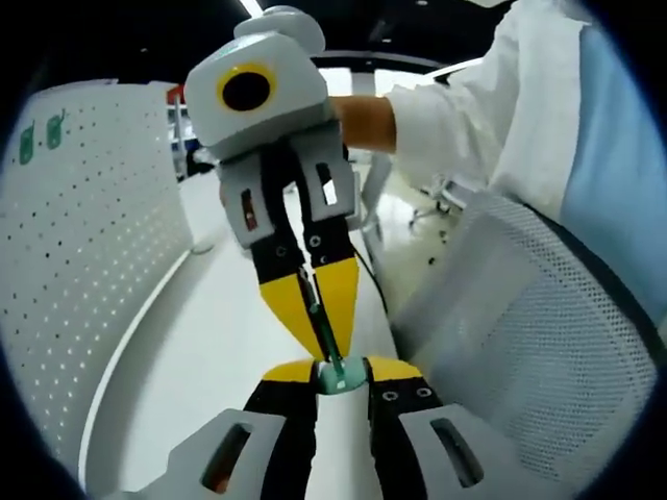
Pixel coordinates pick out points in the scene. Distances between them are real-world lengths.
The distance from the spot at column 332, row 126 to the spot at column 327, row 440 is 23.4 cm.
The spot at column 354, row 397 sits 17.4 cm from the camera.
Between the spot at column 478, row 210 and the spot at column 283, row 389, the one lying at greater depth is the spot at column 478, row 210.
The spot at column 514, row 192 is at a depth of 13.4 cm.
The spot at column 387, row 352 sits 21.4 cm from the camera.
From where the picture was taken, the spot at column 332, row 126 is about 11.8 cm away.
Measured from the camera, the spot at column 327, row 440 is 13.8 cm away.
